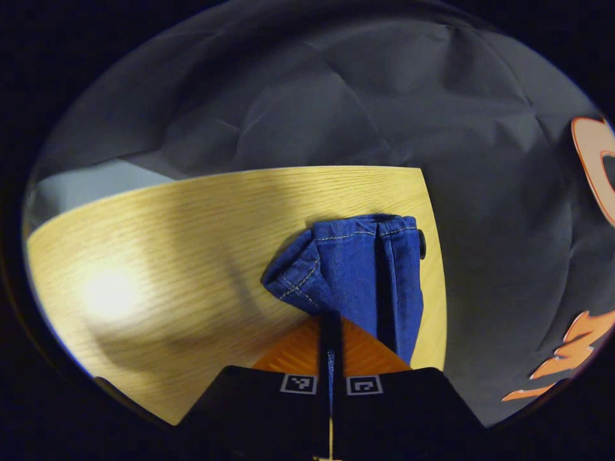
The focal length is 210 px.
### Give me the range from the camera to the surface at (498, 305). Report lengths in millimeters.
Roughly 303mm

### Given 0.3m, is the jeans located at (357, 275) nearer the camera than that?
Yes

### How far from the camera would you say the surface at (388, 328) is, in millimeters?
Roughly 165mm

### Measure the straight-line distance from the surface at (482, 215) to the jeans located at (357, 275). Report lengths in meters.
Roughly 0.370m

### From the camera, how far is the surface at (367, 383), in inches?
Roughly 2.2in

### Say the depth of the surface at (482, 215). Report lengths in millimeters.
Roughly 314mm

